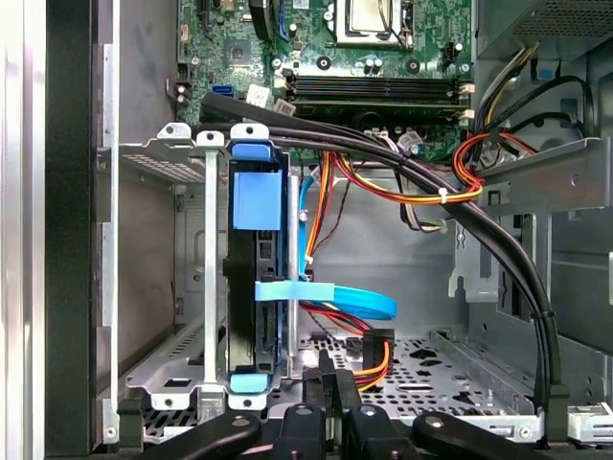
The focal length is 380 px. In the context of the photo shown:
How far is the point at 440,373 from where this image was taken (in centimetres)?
24.6

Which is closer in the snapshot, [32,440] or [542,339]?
[542,339]

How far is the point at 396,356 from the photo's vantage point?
0.279 meters

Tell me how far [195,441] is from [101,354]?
8.7 cm

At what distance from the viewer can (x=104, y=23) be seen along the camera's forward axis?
0.526ft

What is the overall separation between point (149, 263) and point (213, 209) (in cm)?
11.1

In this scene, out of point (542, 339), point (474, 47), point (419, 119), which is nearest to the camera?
point (542, 339)

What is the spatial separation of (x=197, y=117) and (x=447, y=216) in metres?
0.225

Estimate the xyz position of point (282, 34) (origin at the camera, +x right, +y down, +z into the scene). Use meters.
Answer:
(-0.020, -0.158, 0.297)

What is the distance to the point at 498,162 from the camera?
32.2cm

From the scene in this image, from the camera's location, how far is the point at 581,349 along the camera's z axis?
19.1 cm

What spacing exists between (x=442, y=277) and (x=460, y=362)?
93mm

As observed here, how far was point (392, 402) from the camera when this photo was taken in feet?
0.669

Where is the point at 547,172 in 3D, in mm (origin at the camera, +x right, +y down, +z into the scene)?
(142, -36, 221)

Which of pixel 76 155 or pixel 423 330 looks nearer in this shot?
pixel 76 155

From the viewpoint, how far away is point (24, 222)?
324 mm

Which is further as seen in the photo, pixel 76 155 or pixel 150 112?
pixel 150 112

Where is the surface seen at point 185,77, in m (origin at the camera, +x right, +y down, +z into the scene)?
(-0.098, -0.127, 0.303)

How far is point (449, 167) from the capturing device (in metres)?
0.322

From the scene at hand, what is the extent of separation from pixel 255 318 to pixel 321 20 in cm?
25.8

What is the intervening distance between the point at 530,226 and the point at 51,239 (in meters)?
0.259

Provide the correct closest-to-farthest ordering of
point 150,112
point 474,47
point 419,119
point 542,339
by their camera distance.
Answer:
point 542,339 → point 150,112 → point 419,119 → point 474,47

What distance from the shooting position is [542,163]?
0.740ft
